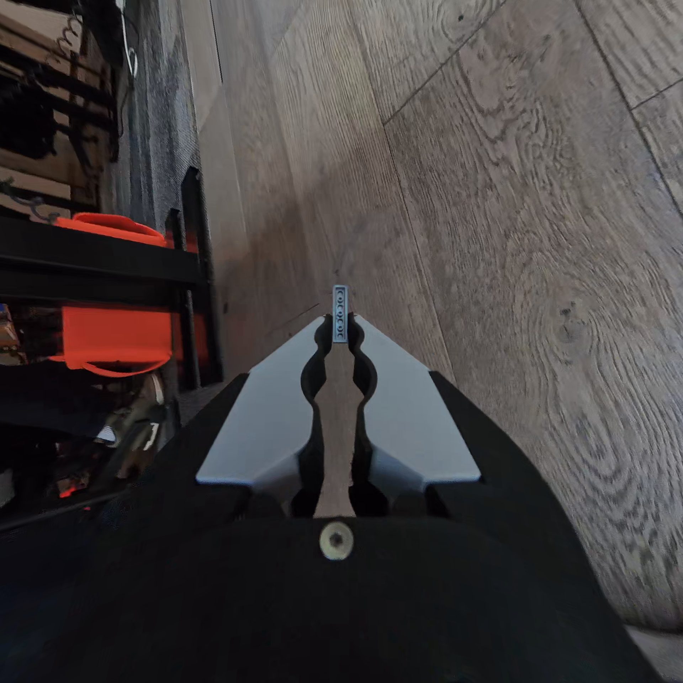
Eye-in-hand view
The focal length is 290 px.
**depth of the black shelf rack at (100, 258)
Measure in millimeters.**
566 millimeters

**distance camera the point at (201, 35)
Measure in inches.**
29.4 inches

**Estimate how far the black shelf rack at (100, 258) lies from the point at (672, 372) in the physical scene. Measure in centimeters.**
80.6 centimeters

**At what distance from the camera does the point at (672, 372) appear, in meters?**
0.179 meters

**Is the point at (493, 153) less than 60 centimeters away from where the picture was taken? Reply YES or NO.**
YES

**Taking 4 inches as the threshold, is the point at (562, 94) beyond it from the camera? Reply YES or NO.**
YES

